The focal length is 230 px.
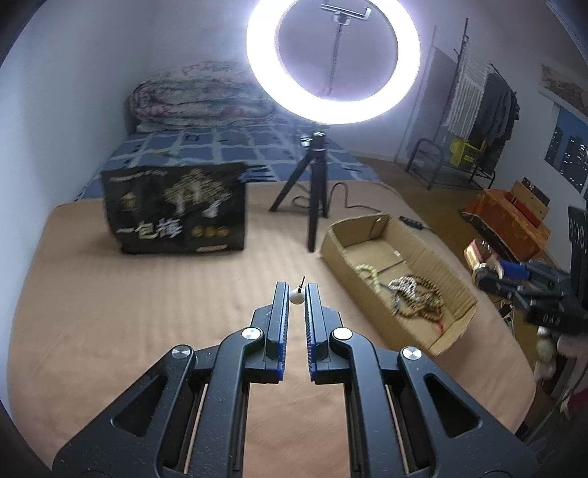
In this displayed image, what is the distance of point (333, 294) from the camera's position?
33.8cm

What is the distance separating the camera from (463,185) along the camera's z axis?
2.153 metres

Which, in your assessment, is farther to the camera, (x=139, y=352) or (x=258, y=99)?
(x=258, y=99)

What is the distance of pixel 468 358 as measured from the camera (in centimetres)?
25.8

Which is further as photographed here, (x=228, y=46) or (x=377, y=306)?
(x=228, y=46)

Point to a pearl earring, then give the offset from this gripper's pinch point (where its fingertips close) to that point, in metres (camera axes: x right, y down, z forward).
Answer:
(296, 296), offset (0.001, -0.001, -0.013)

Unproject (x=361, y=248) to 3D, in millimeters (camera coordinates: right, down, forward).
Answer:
(129, 30, 426)

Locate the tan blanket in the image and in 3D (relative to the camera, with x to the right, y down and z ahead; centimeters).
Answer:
(110, 313), at (-26.1, 11.5, 22.8)

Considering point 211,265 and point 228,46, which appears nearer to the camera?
point 211,265

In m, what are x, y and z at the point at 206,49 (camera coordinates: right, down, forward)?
(-0.499, -1.033, 0.896)

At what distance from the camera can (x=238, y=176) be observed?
12.21 inches

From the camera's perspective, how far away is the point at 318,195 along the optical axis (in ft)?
1.254

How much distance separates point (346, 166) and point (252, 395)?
0.761m

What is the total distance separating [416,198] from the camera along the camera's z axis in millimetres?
1499

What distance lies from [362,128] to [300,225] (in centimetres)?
167.1

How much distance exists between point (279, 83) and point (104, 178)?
289 mm

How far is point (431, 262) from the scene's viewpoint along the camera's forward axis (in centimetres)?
36.4

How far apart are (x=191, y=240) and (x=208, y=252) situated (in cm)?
3.8

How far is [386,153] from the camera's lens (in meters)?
2.005
